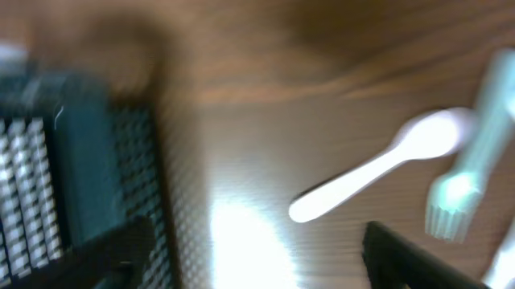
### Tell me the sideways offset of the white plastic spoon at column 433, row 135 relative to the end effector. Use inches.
5.8 inches to the right

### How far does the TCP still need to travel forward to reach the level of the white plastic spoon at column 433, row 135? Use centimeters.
12.7 centimeters

